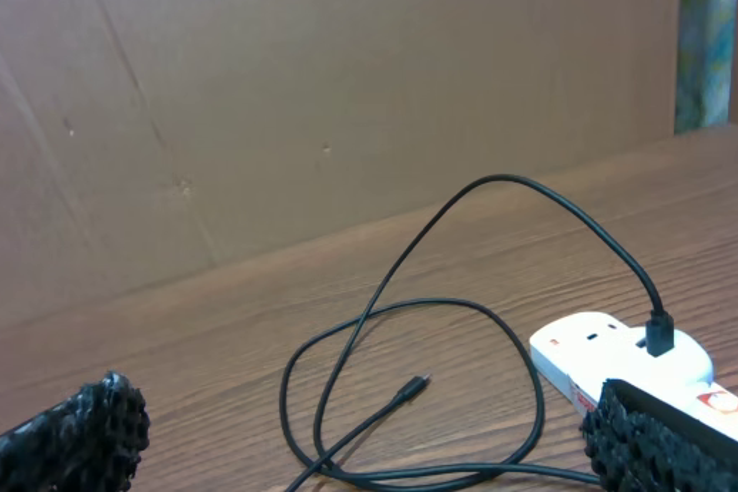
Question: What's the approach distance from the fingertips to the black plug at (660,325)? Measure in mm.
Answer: Along the gripper's pointing direction, the black plug at (660,325) lies ahead of the fingertips by 142 millimeters.

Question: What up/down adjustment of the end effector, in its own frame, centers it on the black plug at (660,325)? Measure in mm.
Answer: The up/down offset of the black plug at (660,325) from the tool axis, in the end effector's frame, is 83 millimeters down.

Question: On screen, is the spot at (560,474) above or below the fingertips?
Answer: The spot at (560,474) appears below the fingertips in the photo.

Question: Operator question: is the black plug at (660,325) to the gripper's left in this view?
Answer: no

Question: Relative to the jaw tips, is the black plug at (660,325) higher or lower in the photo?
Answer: The black plug at (660,325) is higher in the photo.

